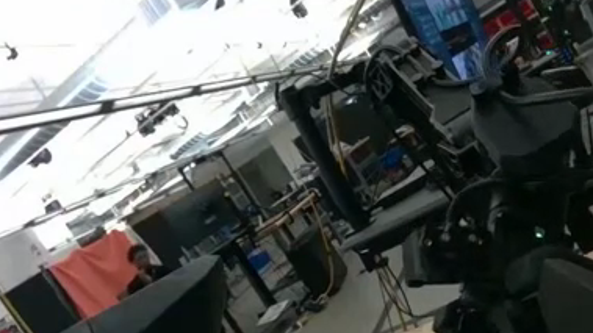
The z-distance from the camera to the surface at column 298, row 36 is 512.0 cm.
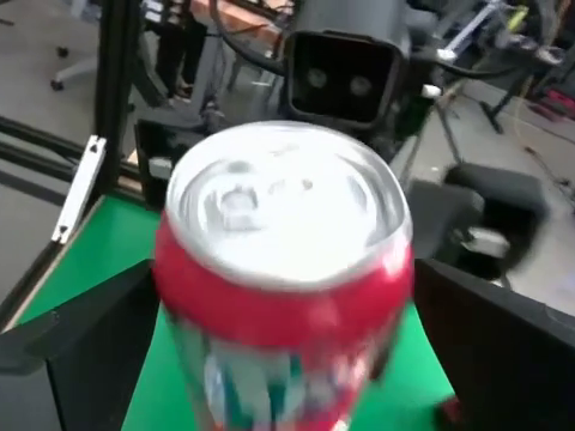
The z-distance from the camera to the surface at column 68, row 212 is 49.9 cm.
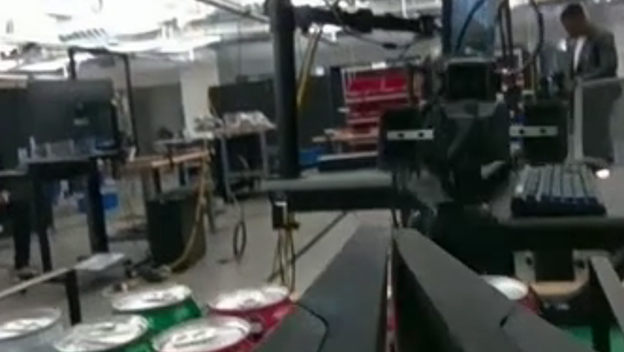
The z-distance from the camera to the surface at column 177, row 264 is 463.6 cm.
